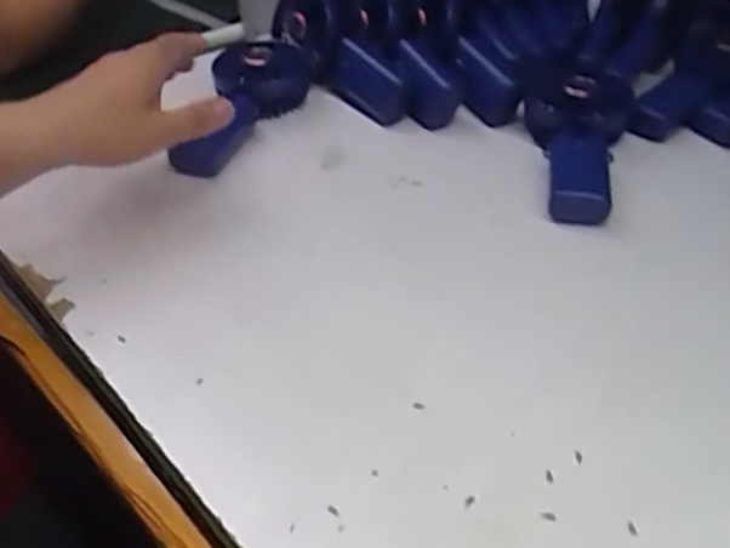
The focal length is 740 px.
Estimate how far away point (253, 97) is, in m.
0.628
